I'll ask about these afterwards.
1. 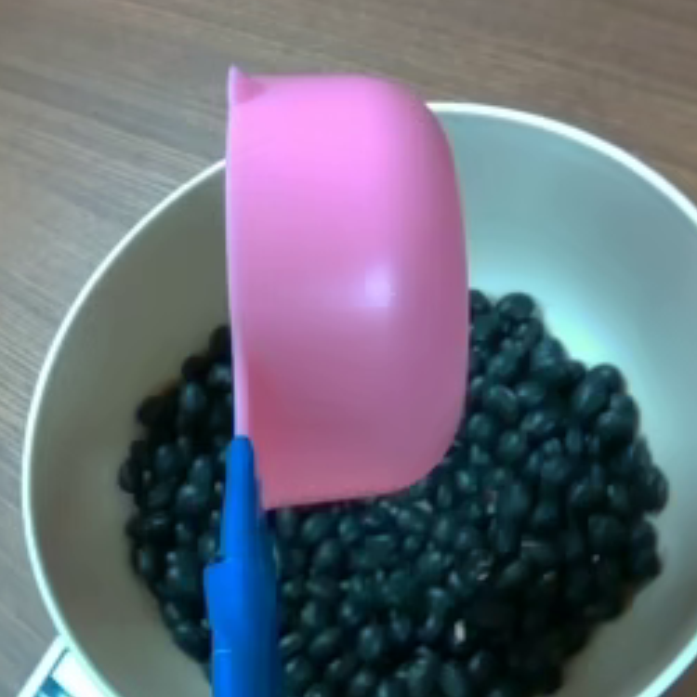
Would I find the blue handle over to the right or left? left
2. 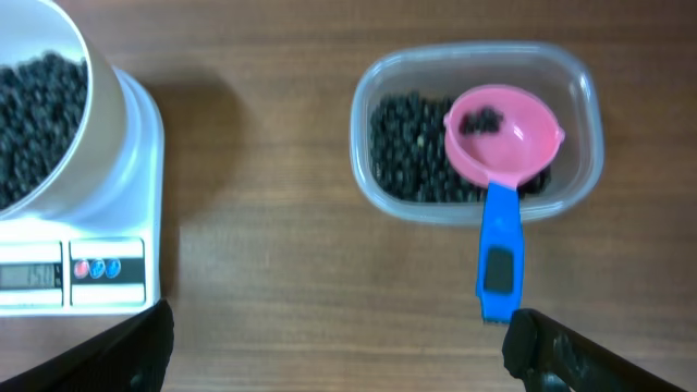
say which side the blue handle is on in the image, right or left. right
